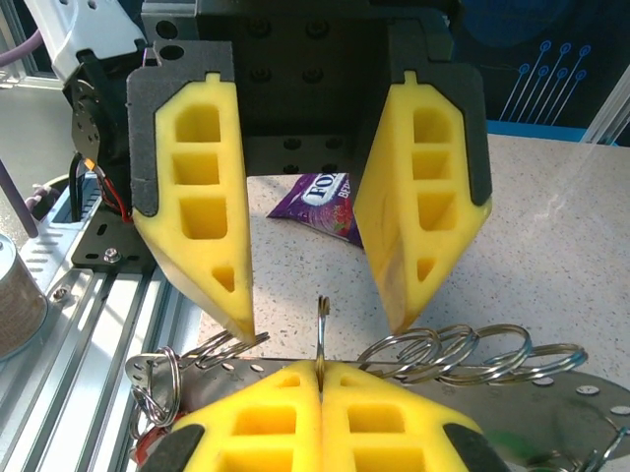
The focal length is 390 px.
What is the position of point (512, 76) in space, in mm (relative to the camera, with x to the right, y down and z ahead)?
(344, -288, 671)

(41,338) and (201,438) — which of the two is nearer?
(201,438)

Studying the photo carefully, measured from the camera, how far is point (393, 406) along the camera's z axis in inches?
2.78

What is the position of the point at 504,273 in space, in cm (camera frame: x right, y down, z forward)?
(19.9, 3.6, 40.7)

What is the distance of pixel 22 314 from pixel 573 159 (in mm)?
750

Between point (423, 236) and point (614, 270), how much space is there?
461 millimetres

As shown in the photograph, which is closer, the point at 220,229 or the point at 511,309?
the point at 220,229

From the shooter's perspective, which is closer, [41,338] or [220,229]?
[220,229]

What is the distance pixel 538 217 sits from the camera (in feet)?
1.613

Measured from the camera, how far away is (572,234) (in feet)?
1.555

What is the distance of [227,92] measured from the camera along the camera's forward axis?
0.320 ft

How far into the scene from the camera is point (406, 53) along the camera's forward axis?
10.6cm

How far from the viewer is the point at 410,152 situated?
0.329 ft

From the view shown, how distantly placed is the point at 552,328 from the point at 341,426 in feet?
1.221

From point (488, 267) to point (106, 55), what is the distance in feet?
1.324

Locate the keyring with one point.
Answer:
[545,371]

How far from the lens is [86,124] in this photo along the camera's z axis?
0.306 m

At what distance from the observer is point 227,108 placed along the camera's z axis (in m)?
0.096
